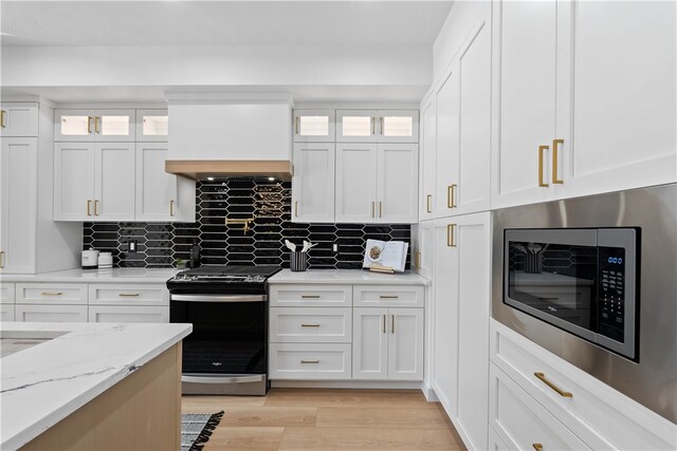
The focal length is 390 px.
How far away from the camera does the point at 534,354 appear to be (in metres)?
1.29

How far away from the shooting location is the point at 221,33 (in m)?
2.79

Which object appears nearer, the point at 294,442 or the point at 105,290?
the point at 294,442

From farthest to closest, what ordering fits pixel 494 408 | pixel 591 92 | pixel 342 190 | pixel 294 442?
pixel 342 190
pixel 294 442
pixel 494 408
pixel 591 92

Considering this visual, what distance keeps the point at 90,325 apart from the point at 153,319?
196cm

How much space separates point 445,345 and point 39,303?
119 inches

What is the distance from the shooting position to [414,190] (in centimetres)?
331

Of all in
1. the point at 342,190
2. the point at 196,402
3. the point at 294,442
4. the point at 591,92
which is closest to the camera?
the point at 591,92

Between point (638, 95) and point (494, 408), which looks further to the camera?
point (494, 408)

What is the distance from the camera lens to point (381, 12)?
2498mm

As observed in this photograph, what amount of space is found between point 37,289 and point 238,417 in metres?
1.88

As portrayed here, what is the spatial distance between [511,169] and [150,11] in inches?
94.5

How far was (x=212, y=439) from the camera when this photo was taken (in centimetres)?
232

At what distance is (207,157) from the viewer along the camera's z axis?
3135 millimetres

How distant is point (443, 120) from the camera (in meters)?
2.52

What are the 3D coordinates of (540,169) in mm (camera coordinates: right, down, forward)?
(617, -172, 1203)

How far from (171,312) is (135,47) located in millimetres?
2025

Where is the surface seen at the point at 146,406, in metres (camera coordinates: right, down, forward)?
(-0.50, 0.48, 1.03)

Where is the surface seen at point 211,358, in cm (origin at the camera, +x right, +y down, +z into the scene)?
(-94, 98, 290)

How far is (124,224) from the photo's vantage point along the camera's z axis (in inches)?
145

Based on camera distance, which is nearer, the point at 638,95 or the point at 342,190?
the point at 638,95

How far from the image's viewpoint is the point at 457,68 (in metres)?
2.22

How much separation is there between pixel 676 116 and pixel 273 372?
111 inches
